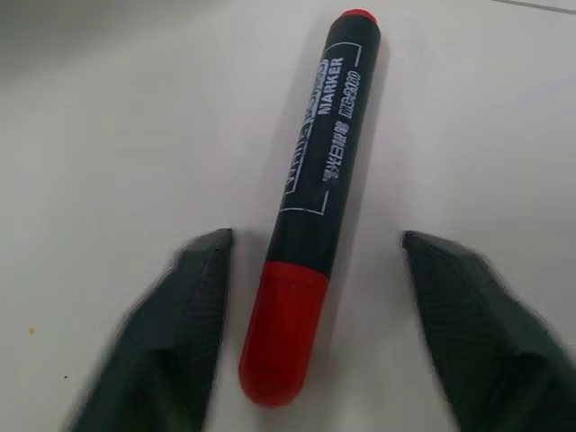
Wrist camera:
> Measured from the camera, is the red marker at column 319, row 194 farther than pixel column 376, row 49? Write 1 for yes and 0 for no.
0
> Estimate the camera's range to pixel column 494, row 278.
Along the camera's viewing axis, pixel column 494, row 278 is 7.1 cm out.
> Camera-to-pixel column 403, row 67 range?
From the viewpoint of this photo, pixel column 403, row 67 is 12.5 cm away.
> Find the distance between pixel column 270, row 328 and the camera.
The distance from the camera to pixel column 270, row 328 is 8.6 cm.
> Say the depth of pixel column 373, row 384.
The picture puts pixel column 373, row 384 at a depth of 8.8 cm.
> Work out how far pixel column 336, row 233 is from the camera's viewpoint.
Seen from the camera, pixel column 336, row 233 lies at a depth of 9.7 cm.
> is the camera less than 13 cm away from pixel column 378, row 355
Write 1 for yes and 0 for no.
1
